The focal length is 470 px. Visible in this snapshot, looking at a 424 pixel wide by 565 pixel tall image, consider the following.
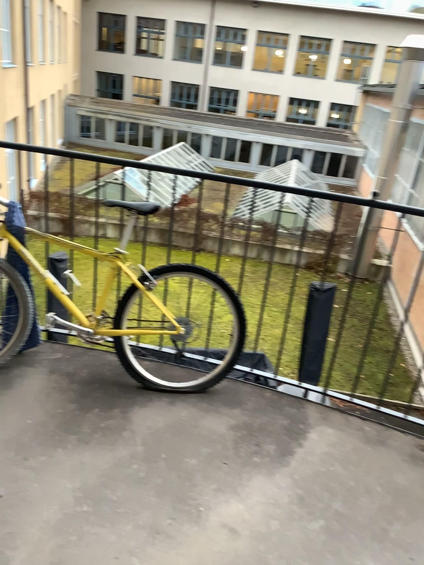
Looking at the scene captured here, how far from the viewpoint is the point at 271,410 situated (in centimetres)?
222

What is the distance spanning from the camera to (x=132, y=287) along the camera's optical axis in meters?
2.24

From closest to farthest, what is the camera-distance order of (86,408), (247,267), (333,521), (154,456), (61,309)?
(333,521) → (154,456) → (86,408) → (247,267) → (61,309)

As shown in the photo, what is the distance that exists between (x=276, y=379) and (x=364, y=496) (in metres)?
0.70

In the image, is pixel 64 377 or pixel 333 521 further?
pixel 64 377

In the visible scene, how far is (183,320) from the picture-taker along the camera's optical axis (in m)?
2.27

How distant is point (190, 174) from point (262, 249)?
1.59ft

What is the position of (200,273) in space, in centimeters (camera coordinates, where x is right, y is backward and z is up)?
(-5, -224, 1)

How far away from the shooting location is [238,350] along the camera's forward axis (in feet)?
7.65

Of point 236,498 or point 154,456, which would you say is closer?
point 236,498

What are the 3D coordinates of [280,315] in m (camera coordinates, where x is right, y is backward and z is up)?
(0.34, -2.30, -0.19)

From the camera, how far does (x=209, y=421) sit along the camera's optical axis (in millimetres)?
2105

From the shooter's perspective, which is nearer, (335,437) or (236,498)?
(236,498)

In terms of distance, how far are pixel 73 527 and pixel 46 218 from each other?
54.7 inches

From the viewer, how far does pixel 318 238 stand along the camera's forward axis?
211 centimetres

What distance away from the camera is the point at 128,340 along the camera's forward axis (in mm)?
2254

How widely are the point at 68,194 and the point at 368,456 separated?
184cm

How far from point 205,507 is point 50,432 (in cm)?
70

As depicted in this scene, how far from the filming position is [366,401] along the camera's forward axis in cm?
226

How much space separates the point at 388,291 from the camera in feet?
6.94

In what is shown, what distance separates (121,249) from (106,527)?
3.86ft

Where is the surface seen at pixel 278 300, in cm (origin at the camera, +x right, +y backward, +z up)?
(33, -228, -12)

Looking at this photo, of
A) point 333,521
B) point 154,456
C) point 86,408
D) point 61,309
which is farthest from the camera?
point 61,309
